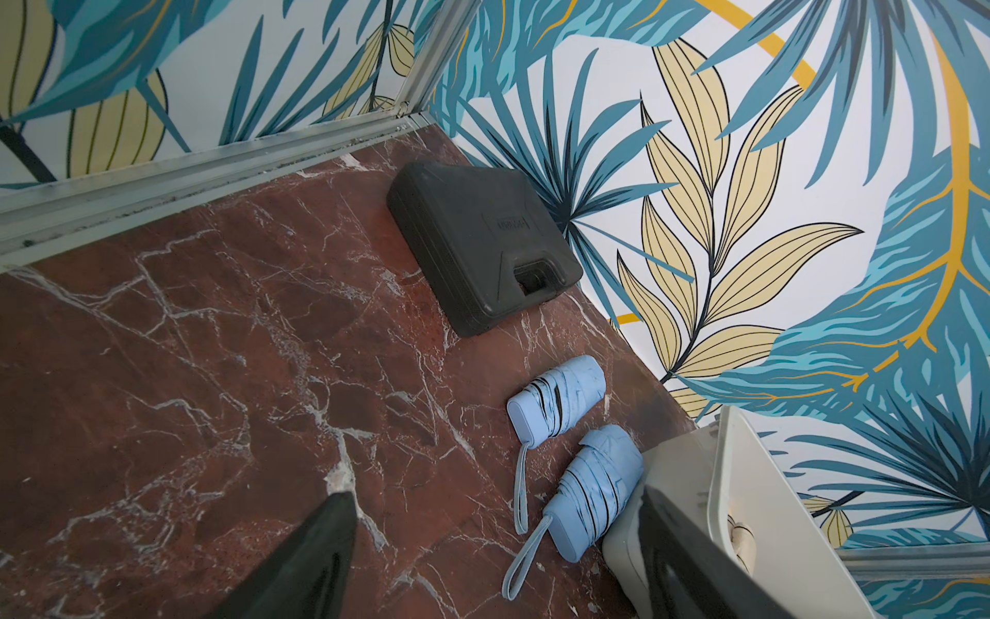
- If the frame rail located at x=161, y=182 and the blue umbrellas located at x=562, y=396 swapped places, on which side of the frame rail located at x=161, y=182 would the blue umbrellas located at x=562, y=396 then be in the image, left or right?
- left
- To move the blue umbrellas located at x=562, y=396 onto the spot of the frame rail located at x=161, y=182 by the shortest path, which way does it go in the image, right or left?
- left
- Suppose the picture is drawn on a screen starting at its bottom row. Which shows up first, the blue umbrellas located at x=562, y=396 or the frame rail located at x=161, y=182?
- the blue umbrellas
